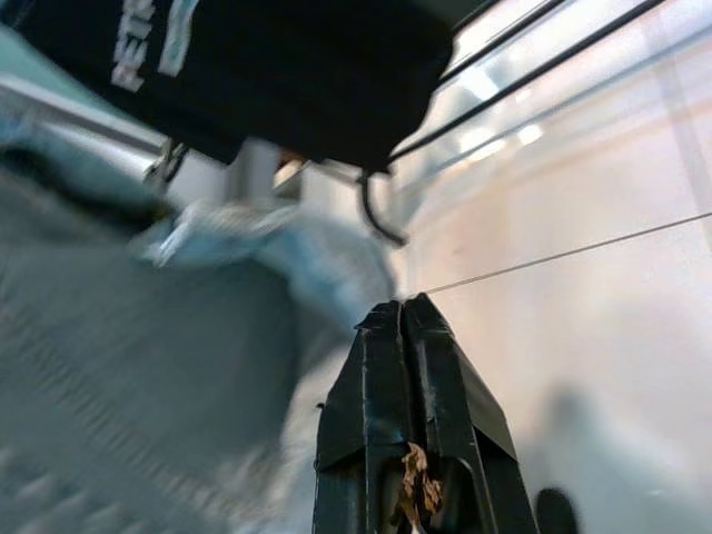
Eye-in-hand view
Find which of the point at <512, 125> and the point at <478, 467> lies farther from the camera.
(A) the point at <478, 467> (B) the point at <512, 125>

B

If I'm looking through this camera, how far away is the point at <514, 204>?
(A) 81.9 centimeters (B) 40.5 centimeters (C) 335.1 centimeters (D) 165.7 centimeters

A

Check which of the point at <632, 85> and the point at <149, 49> is farther from the camera.
(A) the point at <632, 85> (B) the point at <149, 49>

A

